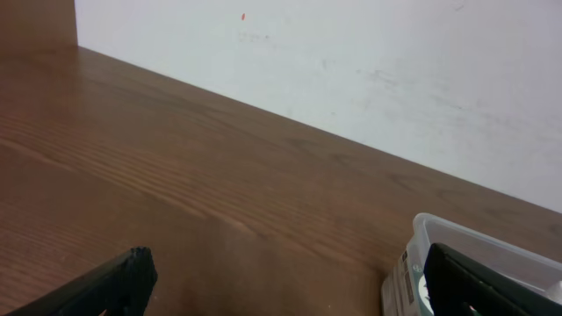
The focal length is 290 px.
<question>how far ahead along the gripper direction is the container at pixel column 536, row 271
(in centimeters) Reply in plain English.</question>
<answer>To be level with the container, the gripper must still advance 13.4 cm.</answer>
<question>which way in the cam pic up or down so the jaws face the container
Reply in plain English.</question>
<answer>To be aimed dead at the container, I should move in my camera view down.</answer>
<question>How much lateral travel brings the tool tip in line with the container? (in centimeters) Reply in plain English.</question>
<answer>The sideways correction needed to align the end effector with the container is 25.3 cm right.</answer>
